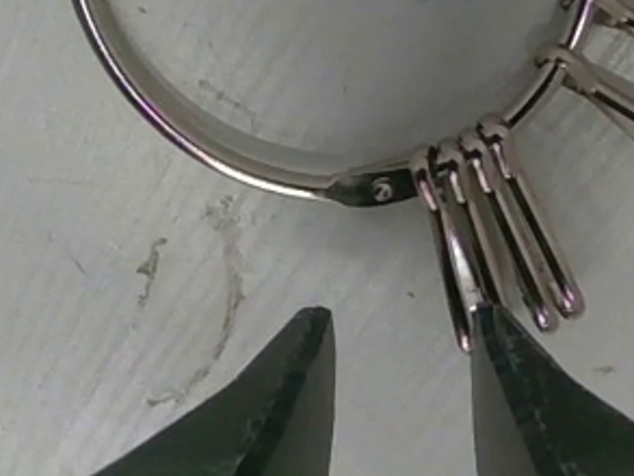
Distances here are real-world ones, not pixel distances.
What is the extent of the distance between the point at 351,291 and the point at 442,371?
24 millimetres

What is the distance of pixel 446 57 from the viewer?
0.492 feet

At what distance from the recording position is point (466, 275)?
6.37 inches

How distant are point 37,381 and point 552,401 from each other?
0.120 meters

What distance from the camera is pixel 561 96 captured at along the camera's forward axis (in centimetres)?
15.1

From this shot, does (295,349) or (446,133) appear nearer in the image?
(295,349)

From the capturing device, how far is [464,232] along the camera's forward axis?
15.9cm

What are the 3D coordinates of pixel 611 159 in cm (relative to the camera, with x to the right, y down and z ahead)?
(5.0, -1.3, 15.4)

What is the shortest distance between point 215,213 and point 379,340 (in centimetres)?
3.9

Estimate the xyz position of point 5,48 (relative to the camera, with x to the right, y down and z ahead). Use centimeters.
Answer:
(-5.1, -3.1, 15.9)

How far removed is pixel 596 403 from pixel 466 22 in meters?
0.071

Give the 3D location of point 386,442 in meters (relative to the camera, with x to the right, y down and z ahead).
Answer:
(0.014, 0.040, 0.185)

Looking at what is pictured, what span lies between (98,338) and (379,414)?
0.056m

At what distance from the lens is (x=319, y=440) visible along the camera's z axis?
4.90 inches

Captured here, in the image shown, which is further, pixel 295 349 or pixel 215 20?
pixel 215 20

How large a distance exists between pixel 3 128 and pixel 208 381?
6.0 cm

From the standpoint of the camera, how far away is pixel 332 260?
0.554 feet

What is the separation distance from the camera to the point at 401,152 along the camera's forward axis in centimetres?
15.8

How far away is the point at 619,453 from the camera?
85 millimetres

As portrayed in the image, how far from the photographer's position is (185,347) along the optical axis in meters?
0.181
